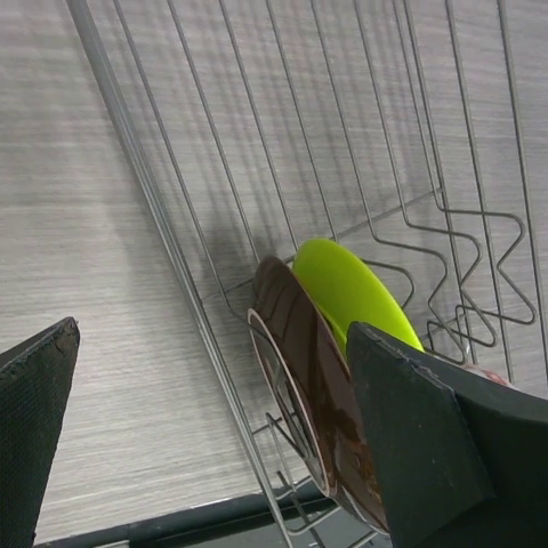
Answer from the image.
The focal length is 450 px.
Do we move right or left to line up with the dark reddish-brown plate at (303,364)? right
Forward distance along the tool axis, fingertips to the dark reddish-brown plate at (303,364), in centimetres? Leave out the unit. 2.1
